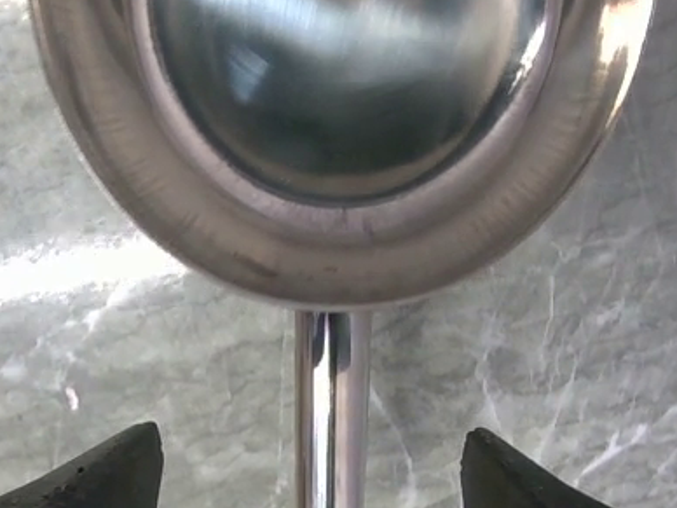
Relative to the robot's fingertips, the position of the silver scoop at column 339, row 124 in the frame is higher.
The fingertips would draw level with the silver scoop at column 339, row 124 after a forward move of 78 mm.
